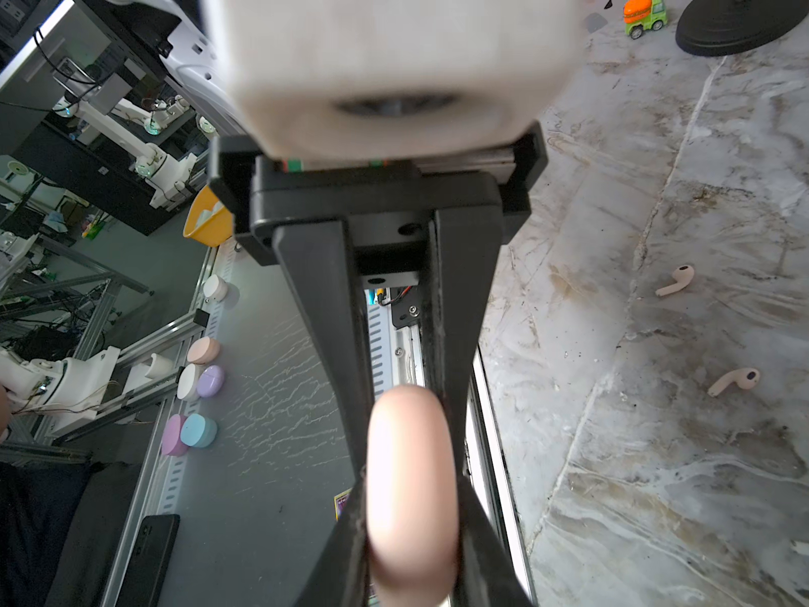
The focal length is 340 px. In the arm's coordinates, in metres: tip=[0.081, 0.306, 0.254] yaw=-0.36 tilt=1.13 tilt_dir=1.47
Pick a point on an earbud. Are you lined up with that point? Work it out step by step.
Earbud: pixel (684, 272)
Going straight down, the gripper lands at: (549, 527)
Offset right in the picture ~ 0.154 m
Offset up in the picture ~ 0.172 m
Picture right, in the arm's axes = (cos(yaw), sin(yaw)) = (cos(-0.36), sin(-0.36)) = (0.936, -0.352)
Picture up, in the arm's axes = (-sin(yaw), cos(yaw)) = (0.352, 0.936)
Move = offset right * picture right + offset up * picture up = 0.154 * (0.936, -0.352) + 0.172 * (0.352, 0.936) = (0.205, 0.107) m
New position = tip + move = (0.081, 0.306) + (0.205, 0.107) = (0.286, 0.413) m
Distance to move = sqrt(0.205**2 + 0.107**2) = 0.231 m
Lined up (within 0.02 m)? 0.231 >= 0.02, so no
